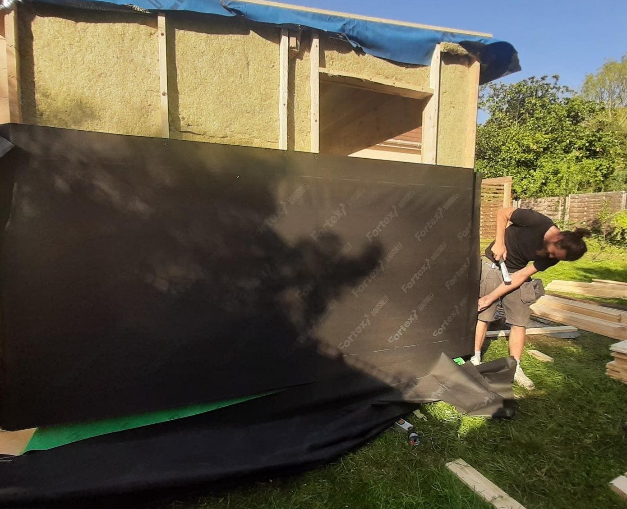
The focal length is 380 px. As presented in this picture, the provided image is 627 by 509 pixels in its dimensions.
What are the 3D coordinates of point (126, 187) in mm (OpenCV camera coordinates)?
(-1118, -409, 2469)

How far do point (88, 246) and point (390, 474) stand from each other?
231cm

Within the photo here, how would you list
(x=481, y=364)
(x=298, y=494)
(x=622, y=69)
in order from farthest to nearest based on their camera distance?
1. (x=622, y=69)
2. (x=481, y=364)
3. (x=298, y=494)

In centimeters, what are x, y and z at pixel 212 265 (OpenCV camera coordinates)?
(-65, 8, 263)

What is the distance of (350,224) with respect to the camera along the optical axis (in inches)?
117

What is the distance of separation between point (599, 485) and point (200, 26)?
402 cm

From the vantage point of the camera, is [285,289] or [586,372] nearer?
[285,289]

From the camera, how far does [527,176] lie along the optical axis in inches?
652

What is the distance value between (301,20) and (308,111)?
64 cm

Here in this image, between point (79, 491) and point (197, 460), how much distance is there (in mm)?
568

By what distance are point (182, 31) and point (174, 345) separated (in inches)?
86.3

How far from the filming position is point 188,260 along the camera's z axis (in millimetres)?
2593

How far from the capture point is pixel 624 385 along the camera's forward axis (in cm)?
330

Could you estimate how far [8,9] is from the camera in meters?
2.56

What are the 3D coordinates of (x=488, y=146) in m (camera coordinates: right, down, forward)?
(9.15, -5.63, 18.73)

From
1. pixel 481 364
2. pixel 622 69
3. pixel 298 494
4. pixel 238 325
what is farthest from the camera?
pixel 622 69

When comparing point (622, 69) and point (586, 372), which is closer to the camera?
point (586, 372)

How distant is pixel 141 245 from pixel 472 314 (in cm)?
287

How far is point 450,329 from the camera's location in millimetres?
3447

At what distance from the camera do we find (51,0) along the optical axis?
259 centimetres

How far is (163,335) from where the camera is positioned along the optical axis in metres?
2.57

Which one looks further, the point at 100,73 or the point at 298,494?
the point at 100,73

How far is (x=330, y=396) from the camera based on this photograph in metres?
2.89
